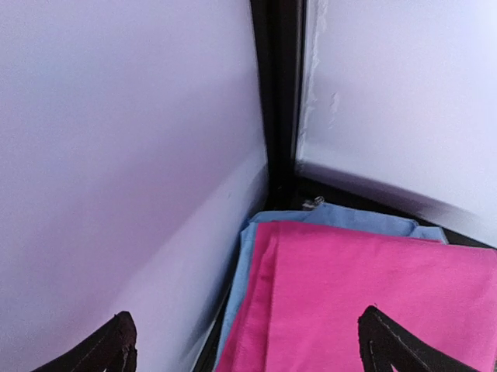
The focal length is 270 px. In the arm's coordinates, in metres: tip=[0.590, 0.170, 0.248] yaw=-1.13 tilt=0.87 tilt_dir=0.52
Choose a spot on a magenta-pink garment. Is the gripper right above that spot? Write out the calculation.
Magenta-pink garment: pixel (436, 288)
Where the gripper would land: (262, 314)
Gap right in the image ~ 0.161 m
Gap up in the image ~ 0.005 m
Image right, in the arm's axes = (cos(yaw), sin(yaw)) = (cos(-1.13), sin(-1.13)) = (0.427, -0.904)
Image up, in the arm's axes = (-sin(yaw), cos(yaw)) = (0.904, 0.427)
Move = gap right * image right + gap up * image up = 0.161 * (0.427, -0.904) + 0.005 * (0.904, 0.427) = (0.073, -0.143) m
New position = tip + move = (0.590, 0.170) + (0.073, -0.143) = (0.663, 0.027) m
Distance to move = sqrt(0.073**2 + (-0.143)**2) = 0.161 m
Lined up (within 0.02 m)? 0.161 >= 0.02, so no
